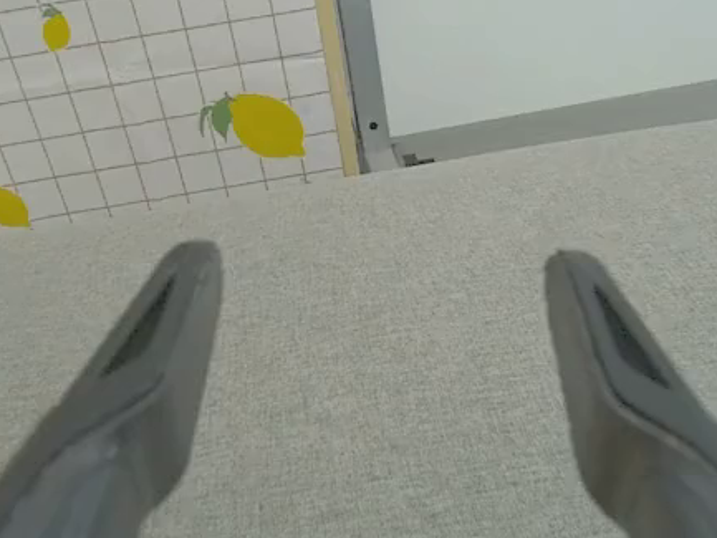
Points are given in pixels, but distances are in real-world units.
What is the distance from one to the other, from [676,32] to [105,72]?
770mm

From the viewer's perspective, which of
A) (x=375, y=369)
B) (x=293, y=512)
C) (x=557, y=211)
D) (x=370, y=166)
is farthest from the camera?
(x=370, y=166)

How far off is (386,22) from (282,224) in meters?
0.72

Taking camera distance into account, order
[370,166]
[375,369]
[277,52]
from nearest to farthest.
[375,369], [277,52], [370,166]

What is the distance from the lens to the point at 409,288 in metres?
0.35

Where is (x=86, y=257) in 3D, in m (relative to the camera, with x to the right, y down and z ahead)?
(-0.139, -0.006, 0.422)

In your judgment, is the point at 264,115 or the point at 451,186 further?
the point at 264,115

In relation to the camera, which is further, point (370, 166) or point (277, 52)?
point (370, 166)

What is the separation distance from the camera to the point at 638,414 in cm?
8.2

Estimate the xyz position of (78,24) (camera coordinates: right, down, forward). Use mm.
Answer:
(-303, -266, 865)

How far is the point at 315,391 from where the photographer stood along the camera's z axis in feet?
0.99

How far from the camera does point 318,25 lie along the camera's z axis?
890 millimetres

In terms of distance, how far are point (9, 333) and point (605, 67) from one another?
0.98 meters

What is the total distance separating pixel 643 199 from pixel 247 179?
2.110 feet

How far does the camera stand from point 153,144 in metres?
0.95

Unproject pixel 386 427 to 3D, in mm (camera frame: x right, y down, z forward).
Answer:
(10, 53, 284)

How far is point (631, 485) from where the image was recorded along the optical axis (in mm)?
82

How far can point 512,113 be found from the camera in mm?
1164

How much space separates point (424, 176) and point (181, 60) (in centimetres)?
53.4

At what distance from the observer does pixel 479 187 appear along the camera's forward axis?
1.410 ft

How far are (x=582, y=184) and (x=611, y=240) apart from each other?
6.0 centimetres

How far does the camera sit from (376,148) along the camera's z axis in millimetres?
1143

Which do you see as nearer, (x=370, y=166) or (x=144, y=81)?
(x=144, y=81)
